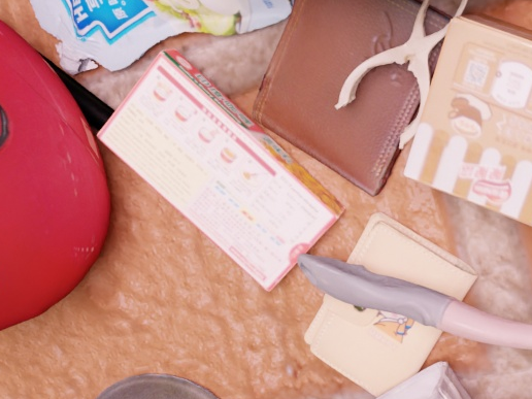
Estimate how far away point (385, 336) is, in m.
0.63
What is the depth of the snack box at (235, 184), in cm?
63.5
